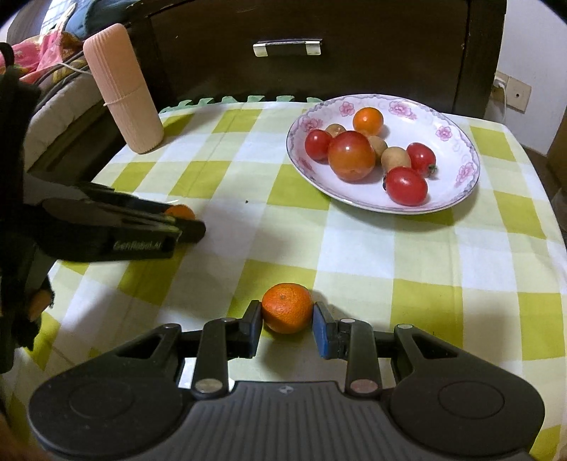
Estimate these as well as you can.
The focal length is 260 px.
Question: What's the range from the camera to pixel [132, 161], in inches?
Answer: Approximately 12.4 inches.

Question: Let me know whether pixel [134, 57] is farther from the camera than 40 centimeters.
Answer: No.

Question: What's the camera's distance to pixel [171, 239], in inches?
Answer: Approximately 5.8 inches.

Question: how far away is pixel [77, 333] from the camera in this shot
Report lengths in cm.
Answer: Approximately 17.9 centimeters.

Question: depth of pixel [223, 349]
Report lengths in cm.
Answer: Approximately 7.6 centimeters.

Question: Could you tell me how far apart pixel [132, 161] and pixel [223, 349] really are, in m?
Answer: Approximately 0.344 meters.

